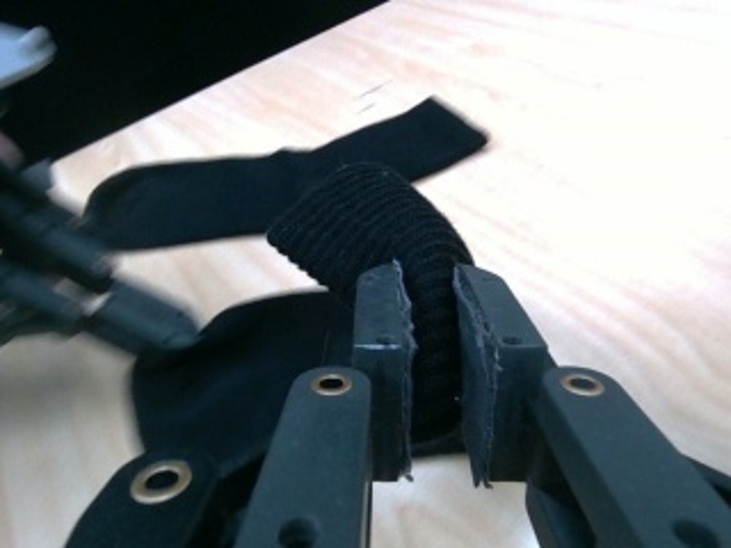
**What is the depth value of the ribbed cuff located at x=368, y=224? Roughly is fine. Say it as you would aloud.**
fourteen centimetres

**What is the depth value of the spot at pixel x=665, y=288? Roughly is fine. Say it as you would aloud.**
twenty-one centimetres

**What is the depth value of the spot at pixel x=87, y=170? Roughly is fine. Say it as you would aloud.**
forty centimetres

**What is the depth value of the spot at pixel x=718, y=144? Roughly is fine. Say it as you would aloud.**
twenty-seven centimetres

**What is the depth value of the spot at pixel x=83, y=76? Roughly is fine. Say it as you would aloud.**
sixty-six centimetres

